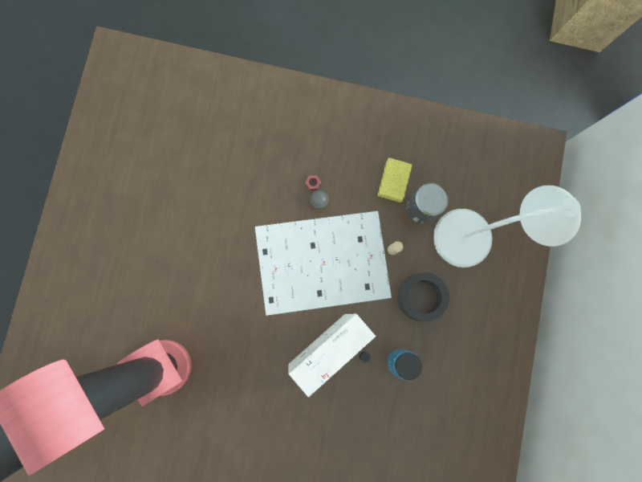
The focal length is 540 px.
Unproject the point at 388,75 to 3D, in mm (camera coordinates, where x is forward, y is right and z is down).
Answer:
(2107, 260, -640)

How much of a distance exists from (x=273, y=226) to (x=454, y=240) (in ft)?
1.419

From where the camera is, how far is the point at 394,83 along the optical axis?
2.105 m

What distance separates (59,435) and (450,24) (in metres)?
2.047

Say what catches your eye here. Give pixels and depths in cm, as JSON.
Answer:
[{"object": "ball", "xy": [319, 199], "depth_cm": 126.1}, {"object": "can", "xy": [427, 203], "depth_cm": 120.5}, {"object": "jar", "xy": [404, 364], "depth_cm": 116.5}]

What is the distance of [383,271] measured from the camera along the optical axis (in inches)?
50.77

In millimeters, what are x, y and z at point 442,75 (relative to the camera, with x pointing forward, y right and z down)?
(2121, 475, -648)

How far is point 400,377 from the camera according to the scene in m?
1.166

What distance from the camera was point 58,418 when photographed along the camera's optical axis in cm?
61.7

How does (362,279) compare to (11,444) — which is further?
(362,279)

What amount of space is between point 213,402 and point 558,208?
0.839 metres

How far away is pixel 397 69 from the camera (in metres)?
2.113

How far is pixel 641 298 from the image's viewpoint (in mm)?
999

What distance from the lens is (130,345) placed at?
123.2 centimetres

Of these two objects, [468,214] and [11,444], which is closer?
[11,444]

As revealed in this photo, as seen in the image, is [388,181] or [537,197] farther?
[388,181]

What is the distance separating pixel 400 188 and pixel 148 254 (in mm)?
609

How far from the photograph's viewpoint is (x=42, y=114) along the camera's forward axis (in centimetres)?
200.5
